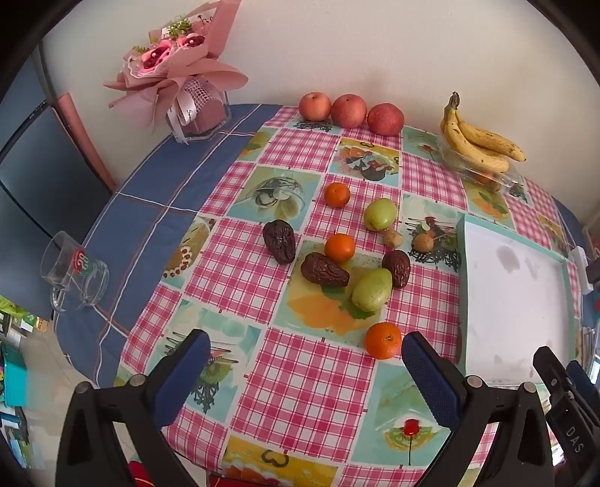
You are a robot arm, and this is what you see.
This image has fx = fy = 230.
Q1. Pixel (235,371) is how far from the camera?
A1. 21.9 centimeters

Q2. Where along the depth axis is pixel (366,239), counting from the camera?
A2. 29.2 centimeters

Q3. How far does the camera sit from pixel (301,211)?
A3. 31.7 centimeters

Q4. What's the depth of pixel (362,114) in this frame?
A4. 38.4 centimeters

